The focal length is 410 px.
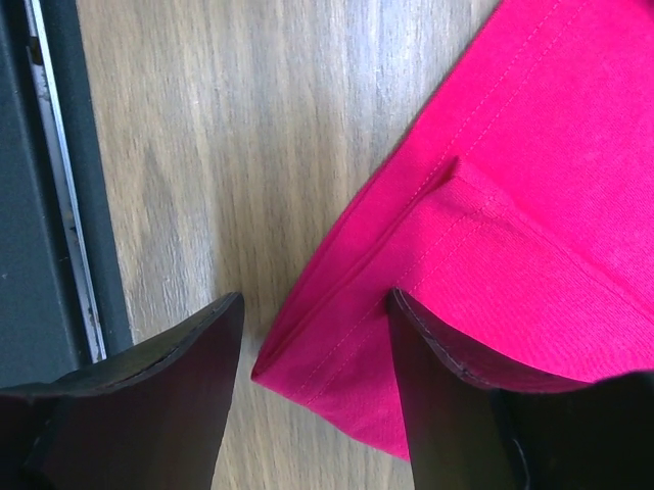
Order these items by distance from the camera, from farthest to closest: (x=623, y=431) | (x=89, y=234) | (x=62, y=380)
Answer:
(x=89, y=234) → (x=62, y=380) → (x=623, y=431)

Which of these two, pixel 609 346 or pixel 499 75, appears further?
pixel 609 346

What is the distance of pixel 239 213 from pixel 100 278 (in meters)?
0.06

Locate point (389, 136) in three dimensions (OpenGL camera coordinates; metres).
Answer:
(0.020, 0.038, -0.136)

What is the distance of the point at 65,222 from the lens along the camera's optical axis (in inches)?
5.81

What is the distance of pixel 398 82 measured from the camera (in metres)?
0.13

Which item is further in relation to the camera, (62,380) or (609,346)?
(609,346)

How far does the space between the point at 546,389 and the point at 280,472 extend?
14.9 centimetres

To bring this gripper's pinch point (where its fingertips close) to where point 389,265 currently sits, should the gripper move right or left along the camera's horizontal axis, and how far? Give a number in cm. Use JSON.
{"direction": "right", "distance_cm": 2.7}

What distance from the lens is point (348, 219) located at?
0.14 meters

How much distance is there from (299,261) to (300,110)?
53mm

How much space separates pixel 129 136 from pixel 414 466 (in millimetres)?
135

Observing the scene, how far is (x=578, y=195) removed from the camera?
140 mm

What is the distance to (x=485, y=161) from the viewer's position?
0.443 feet

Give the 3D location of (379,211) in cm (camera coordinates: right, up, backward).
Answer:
(1.7, 1.2, -14.0)

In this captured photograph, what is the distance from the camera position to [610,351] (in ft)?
0.51

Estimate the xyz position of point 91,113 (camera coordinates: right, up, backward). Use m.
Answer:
(-0.082, 0.046, -0.138)

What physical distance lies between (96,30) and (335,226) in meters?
0.10

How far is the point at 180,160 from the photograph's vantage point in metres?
0.14

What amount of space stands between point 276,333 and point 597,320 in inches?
4.80

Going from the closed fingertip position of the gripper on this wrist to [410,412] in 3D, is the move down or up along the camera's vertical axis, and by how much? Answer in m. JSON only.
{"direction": "down", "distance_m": 0.027}

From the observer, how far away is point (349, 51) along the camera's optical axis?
0.13m

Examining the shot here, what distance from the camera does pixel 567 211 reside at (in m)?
0.14

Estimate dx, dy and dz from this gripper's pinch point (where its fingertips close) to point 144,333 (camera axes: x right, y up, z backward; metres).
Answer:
(-0.066, -0.014, -0.007)

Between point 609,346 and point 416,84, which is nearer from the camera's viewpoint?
point 416,84

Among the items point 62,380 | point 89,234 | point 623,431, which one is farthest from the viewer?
point 89,234

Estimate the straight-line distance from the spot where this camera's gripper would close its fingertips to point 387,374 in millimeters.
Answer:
41
